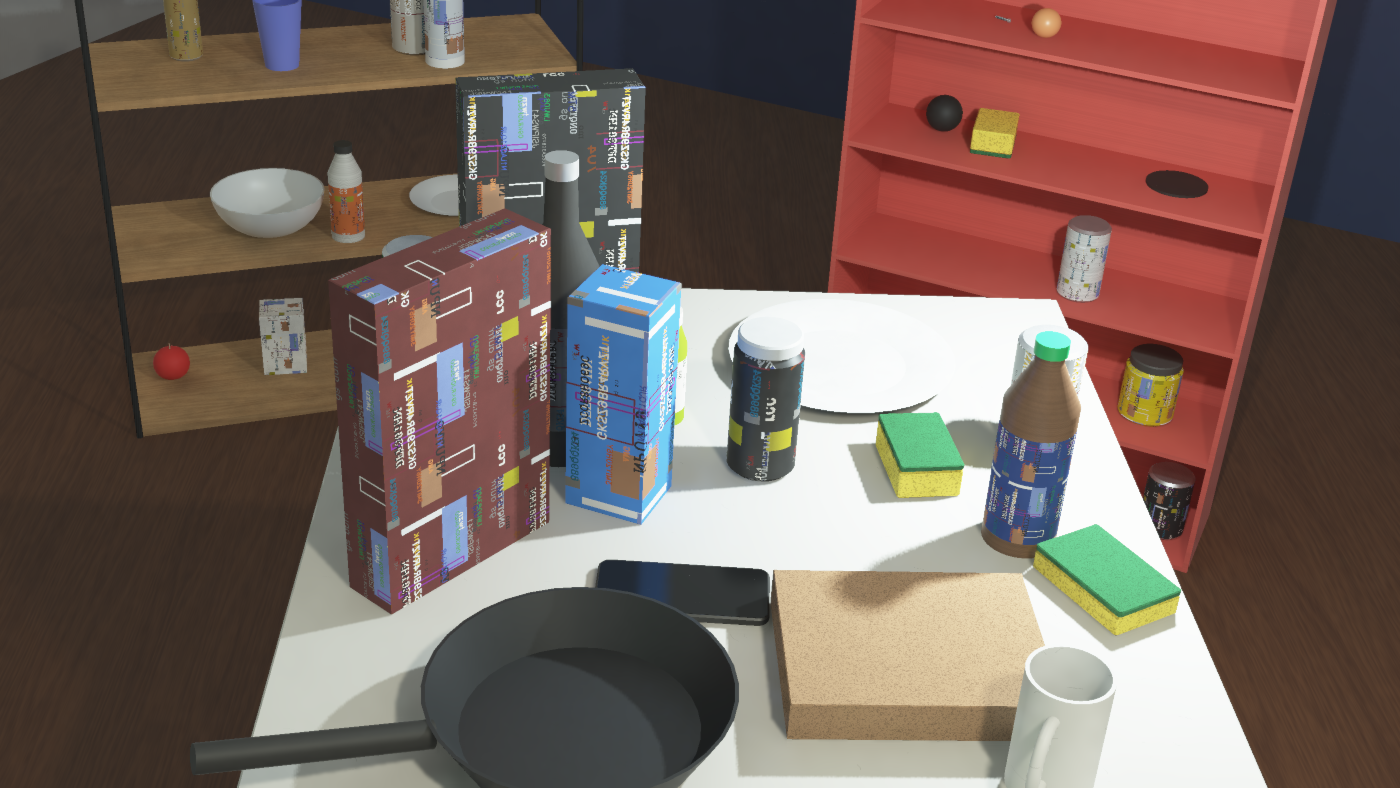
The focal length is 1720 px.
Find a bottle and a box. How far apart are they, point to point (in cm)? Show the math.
Bottle: at (1032, 452), depth ≈ 148.8 cm
Box: at (621, 392), depth ≈ 149.7 cm
Gap across the image ≈ 35.9 cm
Depth gap = 149.7 - 148.8 = 0.9 cm
Total distance = sqrt(gap across the image^2 + depth gap^2) = sqrt(35.9^2 + 0.9^2) = 35.9 cm
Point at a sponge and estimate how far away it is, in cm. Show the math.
Position in the image: (919, 455)
Opposite edges: (880, 456), (958, 453)
Apparent size = sqrt((958 - 880)^2 + (456 - 453)^2) = 78 px
Physical size ≈ 7.4 cm
Distance = focal length * physical size / apparent size = 1720 * 7.4 / 78 = 163.2 cm
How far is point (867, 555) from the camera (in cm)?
153.7
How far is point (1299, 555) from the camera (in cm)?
282.1
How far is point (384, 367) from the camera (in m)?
1.314
